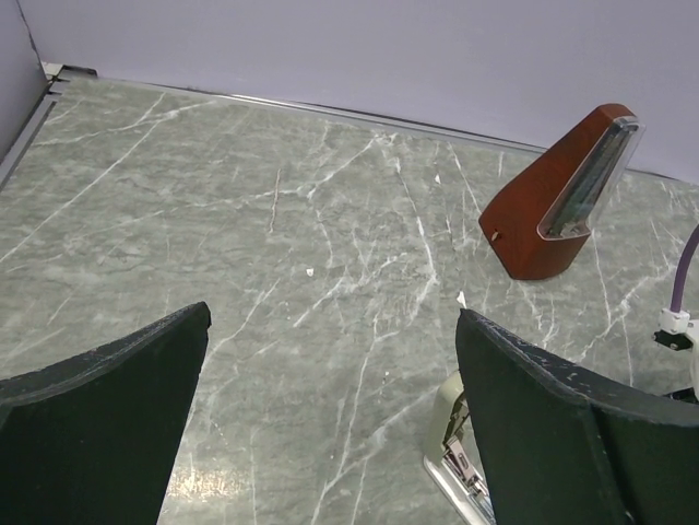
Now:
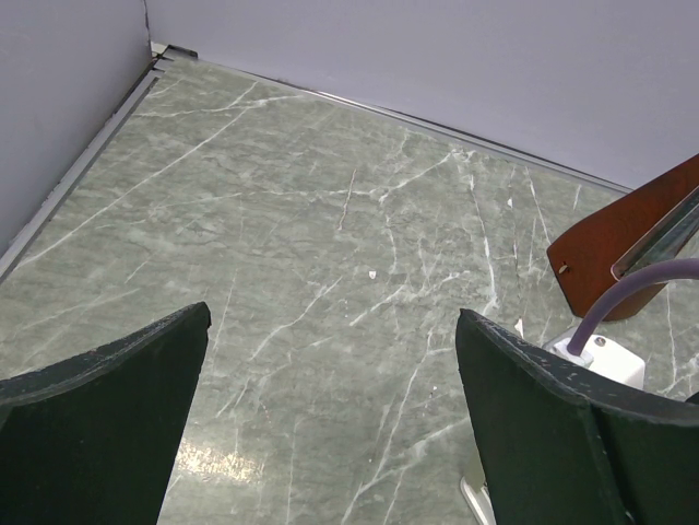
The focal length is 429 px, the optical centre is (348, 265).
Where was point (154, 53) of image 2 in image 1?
[48, 75]
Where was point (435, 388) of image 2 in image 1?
[387, 374]
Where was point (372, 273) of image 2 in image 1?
[310, 271]
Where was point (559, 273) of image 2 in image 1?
[492, 241]
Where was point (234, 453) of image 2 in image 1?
[190, 478]
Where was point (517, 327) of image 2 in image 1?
[460, 301]
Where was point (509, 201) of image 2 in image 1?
[436, 178]
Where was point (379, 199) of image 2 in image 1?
[307, 195]
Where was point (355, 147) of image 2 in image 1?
[276, 146]
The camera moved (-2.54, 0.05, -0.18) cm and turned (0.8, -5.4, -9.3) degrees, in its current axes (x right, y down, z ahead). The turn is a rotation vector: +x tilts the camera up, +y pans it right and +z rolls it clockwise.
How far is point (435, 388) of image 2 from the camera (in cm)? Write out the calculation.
In image 1: (387, 374)
Lens distortion: small
Corrected for the turn = (387, 374) rotated by (-0.8, 5.4, 9.3) degrees = (409, 390)
Shift in x = 409 - 435 = -26 px
Pixels from centre = 409 - 348 = 61 px
Depth = (focal length · move right - pixels from centre · move ahead) / shift = (429 · (-2.54) - 61 · (-0.18)) / (-26) = (-1089.66 - (-10.98)) / (-26) = -1078.68 / (-26) = 41.5 cm
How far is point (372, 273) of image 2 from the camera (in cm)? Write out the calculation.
In image 1: (310, 271)
Lens distortion: small
Corrected for the turn = (310, 271) rotated by (-0.8, 5.4, 9.3) degrees = (349, 274)
Shift in x = 349 - 372 = -23 px
Pixels from centre = 349 - 348 = 1 px
Depth = (focal length · move right - pixels from centre · move ahead) / shift = (429 · (-2.54) - 1 · (-0.18)) / (-23) = (-1089.66 - (-0.18)) / (-23) = -1089.48 / (-23) = 47.4 cm
